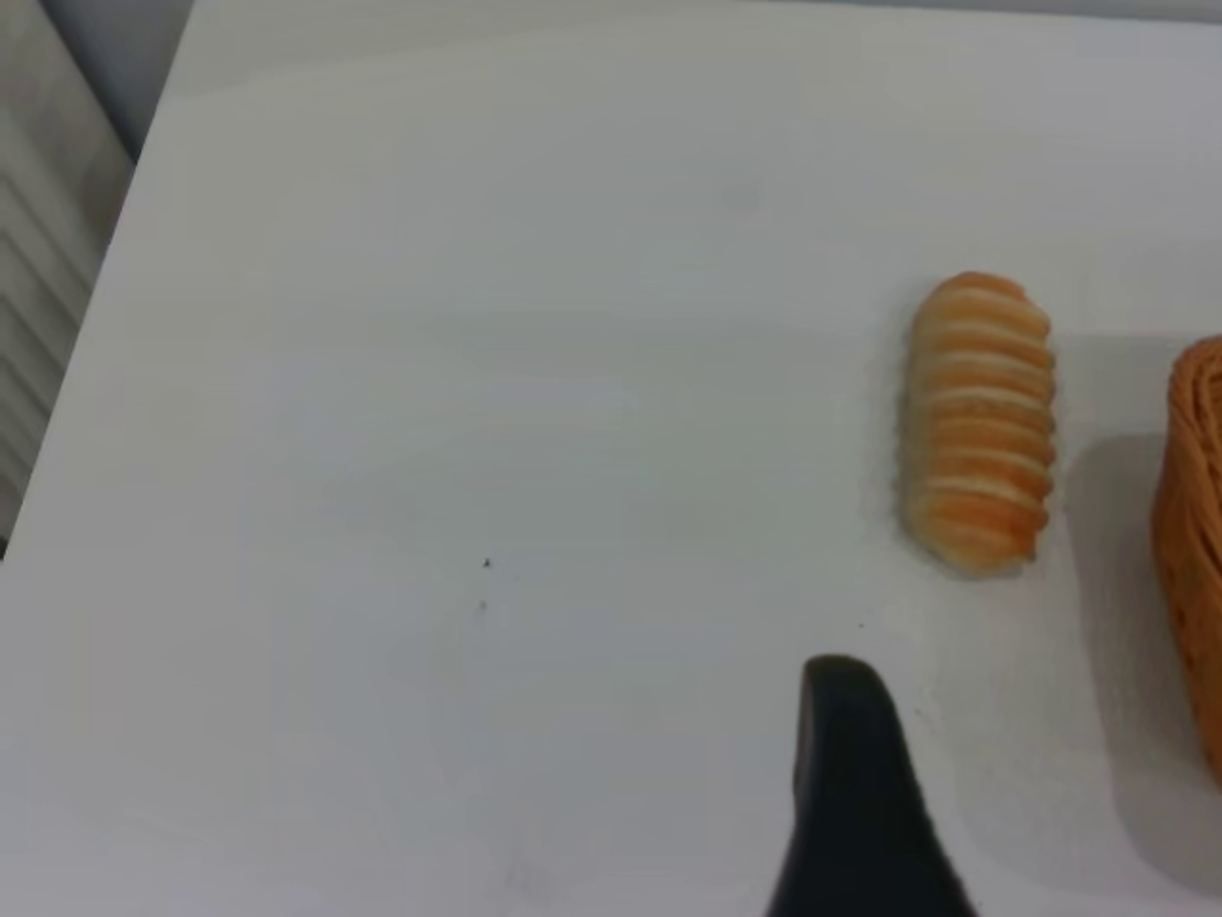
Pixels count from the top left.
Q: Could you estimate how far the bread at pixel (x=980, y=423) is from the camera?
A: about 50.6 cm
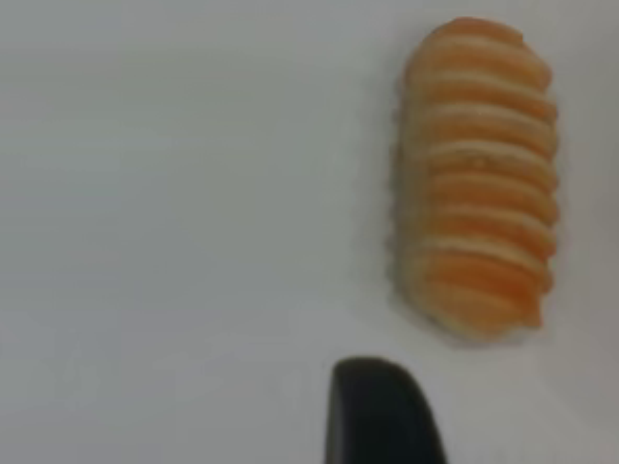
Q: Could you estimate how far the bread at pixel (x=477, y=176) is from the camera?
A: about 51.6 cm
